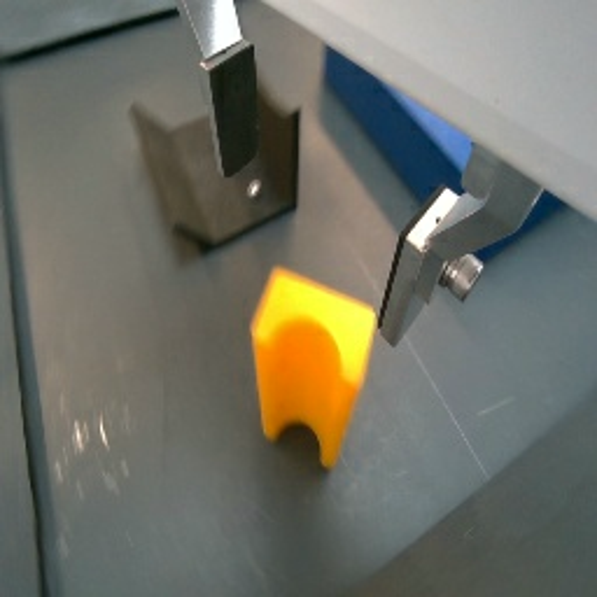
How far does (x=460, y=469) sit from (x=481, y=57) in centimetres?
21.3

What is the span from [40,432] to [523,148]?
279 millimetres

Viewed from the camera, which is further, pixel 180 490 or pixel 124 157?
pixel 124 157

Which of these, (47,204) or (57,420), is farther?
(47,204)

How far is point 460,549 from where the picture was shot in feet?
0.627

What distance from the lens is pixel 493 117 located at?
0.215 ft

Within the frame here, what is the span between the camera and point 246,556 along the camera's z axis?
0.678 ft

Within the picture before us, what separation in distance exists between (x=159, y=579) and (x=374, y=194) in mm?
270

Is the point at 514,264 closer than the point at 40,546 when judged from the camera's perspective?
No

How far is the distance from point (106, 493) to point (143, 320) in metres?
0.091

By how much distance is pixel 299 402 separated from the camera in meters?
0.214

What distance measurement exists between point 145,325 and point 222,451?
0.307 ft

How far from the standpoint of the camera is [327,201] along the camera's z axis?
32.2cm

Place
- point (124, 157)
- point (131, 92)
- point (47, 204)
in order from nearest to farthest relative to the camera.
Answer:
point (47, 204)
point (124, 157)
point (131, 92)

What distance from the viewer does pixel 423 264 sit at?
11.3 centimetres

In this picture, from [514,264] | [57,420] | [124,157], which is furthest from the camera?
[124,157]

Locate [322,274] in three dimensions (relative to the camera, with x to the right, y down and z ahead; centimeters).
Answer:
(2.5, -1.4, 28.9)

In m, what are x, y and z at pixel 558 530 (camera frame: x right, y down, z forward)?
(0.132, 0.086, 0.178)

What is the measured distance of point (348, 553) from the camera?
208 millimetres

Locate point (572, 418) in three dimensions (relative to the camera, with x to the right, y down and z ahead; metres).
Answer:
(0.182, 0.059, 0.234)

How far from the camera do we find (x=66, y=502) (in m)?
0.217

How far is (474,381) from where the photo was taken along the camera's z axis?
0.253 meters

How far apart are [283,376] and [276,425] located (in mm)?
48
